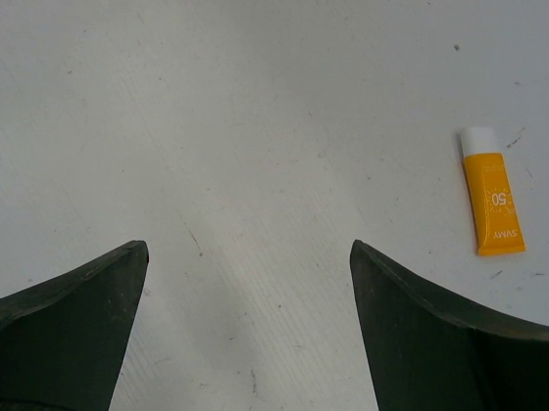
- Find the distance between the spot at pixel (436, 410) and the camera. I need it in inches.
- 3.1 inches or so.
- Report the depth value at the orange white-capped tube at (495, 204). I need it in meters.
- I'd estimate 0.337 meters.
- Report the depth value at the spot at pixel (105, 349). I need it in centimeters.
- Somewhere near 11.1 centimeters.
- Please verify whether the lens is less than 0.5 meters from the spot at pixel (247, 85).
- Yep.
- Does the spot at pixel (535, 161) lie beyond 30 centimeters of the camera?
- Yep.
